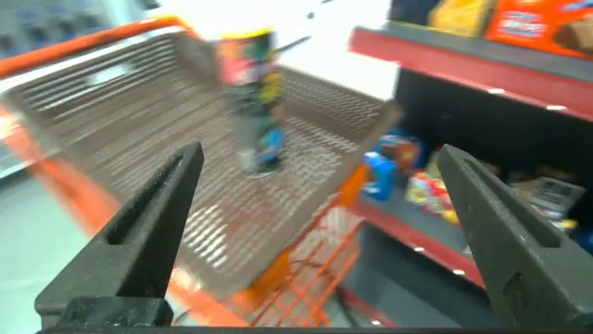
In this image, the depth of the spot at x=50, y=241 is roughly 1195 mm.
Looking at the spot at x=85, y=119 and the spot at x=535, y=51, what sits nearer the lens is the spot at x=535, y=51.
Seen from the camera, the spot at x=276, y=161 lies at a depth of 443 mm.
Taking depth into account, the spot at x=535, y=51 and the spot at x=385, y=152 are 409 mm apart.
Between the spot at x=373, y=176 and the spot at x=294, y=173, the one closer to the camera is the spot at x=294, y=173.
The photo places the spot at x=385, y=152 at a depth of 830 mm.
